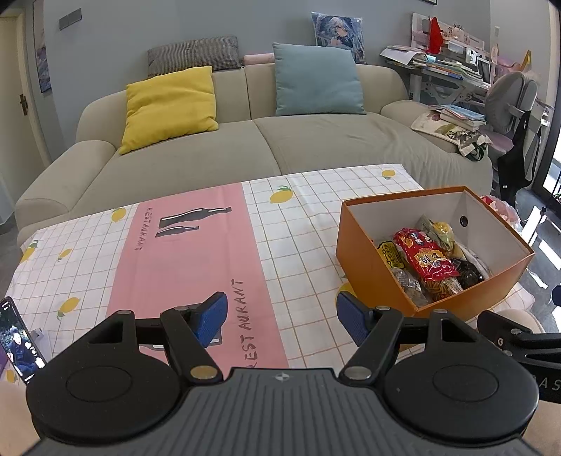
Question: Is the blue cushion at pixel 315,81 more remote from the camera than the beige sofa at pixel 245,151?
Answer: yes

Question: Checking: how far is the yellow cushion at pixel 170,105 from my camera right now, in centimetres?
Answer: 96.6

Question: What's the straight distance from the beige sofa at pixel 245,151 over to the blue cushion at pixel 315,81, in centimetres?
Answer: 59.7

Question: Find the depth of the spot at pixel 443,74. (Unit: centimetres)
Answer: 99.5

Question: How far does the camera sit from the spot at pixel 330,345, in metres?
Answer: 0.330

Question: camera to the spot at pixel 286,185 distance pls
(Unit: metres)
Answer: 0.663

